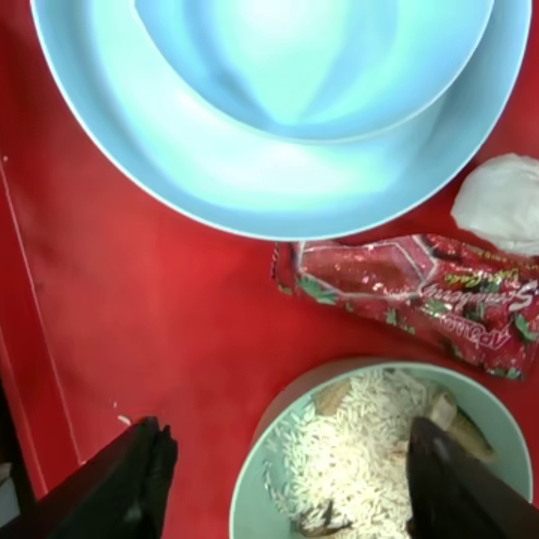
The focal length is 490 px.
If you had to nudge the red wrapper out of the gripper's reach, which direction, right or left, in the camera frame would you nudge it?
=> Right.
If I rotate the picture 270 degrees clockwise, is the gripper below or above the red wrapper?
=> Below.
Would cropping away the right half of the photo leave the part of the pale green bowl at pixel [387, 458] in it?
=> No.
